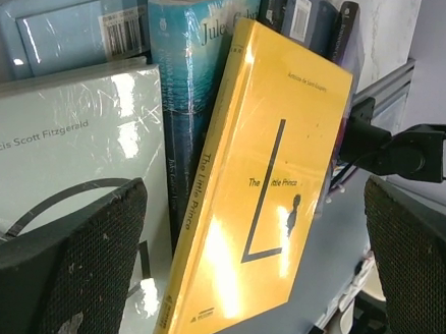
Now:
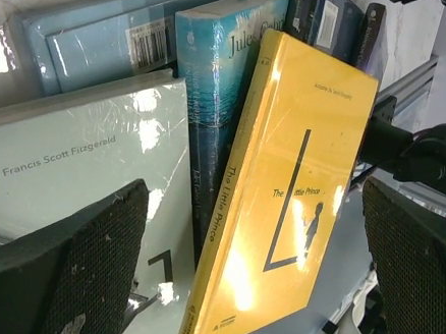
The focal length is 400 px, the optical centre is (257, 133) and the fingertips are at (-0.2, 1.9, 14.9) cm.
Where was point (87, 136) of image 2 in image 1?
[58, 120]
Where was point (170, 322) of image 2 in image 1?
[149, 317]
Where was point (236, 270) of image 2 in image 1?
[213, 260]
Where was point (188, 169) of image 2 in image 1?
[164, 157]
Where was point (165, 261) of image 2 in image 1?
[142, 252]
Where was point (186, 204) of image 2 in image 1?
[163, 193]
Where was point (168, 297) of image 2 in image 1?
[150, 294]
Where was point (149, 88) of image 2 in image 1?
[122, 73]
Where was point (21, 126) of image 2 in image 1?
out of view
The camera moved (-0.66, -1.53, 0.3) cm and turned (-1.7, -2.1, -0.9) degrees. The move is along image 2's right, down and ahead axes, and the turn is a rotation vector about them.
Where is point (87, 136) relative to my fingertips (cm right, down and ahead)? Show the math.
Same point in image 1: (58, 120)
Lens distortion: small
With the camera's turn undone = (58, 120) rotated by (1.7, 2.1, 0.9) degrees = (76, 105)
Shift in y = 105 - 136 = -31 px
Pixels from centre = 105 - 133 = -28 px
Depth = (focal length * move down - pixels from centre * move ahead) / shift = (400 * (-1.53) - (-28) * 0.3) / (-31) = (-612 - (-8.4)) / (-31) = -603.6 / (-31) = 19.5 cm
Right of the camera = (x - centre x) * depth / focal length = (87 - 257) * 19.5 / 400 = -8.3 cm
Down from the camera = (y - centre y) * depth / focal length = (136 - 133) * 19.5 / 400 = 0.1 cm
Offset = (right, down, depth) - fingertips = (-8.3, 0.1, 19.5) - (-0.2, 1.9, 14.9) = (-8.1, -1.8, 4.6) cm
Between the fingers? no
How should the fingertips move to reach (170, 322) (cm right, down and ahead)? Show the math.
Same point in image 1: (149, 317)
Lens distortion: small
With the camera's turn undone = (149, 317) rotated by (1.7, 2.1, 0.9) degrees = (163, 300)
Shift in y = 300 - 322 = -22 px
Pixels from centre = 300 - 133 = 167 px
Depth = (focal length * move down - pixels from centre * move ahead) / shift = (400 * (-1.53) - 167 * 0.3) / (-22) = (-612 - 50.1) / (-22) = -662.1 / (-22) = 30.1 cm
Right of the camera ~ -6.6 cm
Down from the camera ~ 14.4 cm
Offset = (right, down, depth) - fingertips = (-6.6, 14.4, 30.1) - (-0.2, 1.9, 14.9) = (-6.4, 12.5, 15.2) cm
Between the fingers? no
